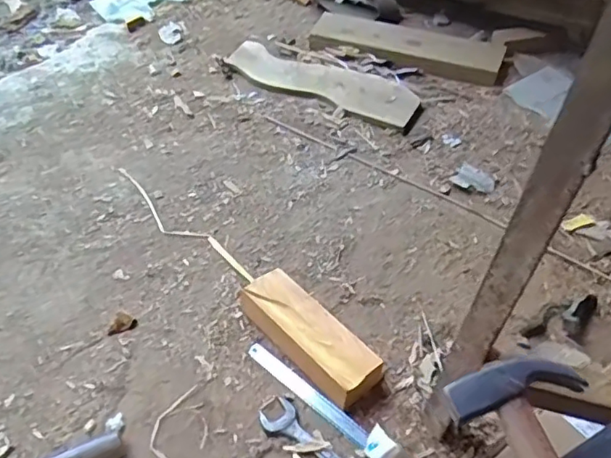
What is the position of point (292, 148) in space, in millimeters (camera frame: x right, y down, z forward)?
(-26, -155, 1096)

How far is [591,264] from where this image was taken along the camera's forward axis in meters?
0.91

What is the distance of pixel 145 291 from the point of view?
2.816 feet

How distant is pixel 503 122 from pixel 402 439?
28.27 inches

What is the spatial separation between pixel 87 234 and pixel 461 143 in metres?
0.71

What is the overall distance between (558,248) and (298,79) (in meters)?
0.63

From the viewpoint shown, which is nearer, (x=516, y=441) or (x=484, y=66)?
(x=516, y=441)

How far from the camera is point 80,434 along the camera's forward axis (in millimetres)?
696

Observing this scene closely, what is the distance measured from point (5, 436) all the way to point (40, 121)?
692 mm

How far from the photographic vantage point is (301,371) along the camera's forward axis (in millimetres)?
755

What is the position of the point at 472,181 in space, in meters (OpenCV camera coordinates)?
(0.303, -0.086, 1.042)

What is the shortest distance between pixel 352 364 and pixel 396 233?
293 millimetres

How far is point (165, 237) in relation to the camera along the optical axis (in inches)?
36.79

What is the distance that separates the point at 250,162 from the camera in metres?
1.07

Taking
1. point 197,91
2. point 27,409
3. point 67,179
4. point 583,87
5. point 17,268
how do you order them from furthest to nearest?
point 197,91, point 67,179, point 17,268, point 27,409, point 583,87

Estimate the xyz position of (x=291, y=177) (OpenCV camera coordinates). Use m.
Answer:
(-0.026, -0.093, 1.039)

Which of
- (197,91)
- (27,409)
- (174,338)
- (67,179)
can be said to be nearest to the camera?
(27,409)

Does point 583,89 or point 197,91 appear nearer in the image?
point 583,89

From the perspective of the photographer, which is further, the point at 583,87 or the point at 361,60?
the point at 361,60

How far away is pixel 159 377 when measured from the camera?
0.76 meters

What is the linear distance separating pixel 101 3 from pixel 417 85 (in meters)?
0.90

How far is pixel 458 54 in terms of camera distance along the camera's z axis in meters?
1.32

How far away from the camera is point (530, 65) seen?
125.6 cm
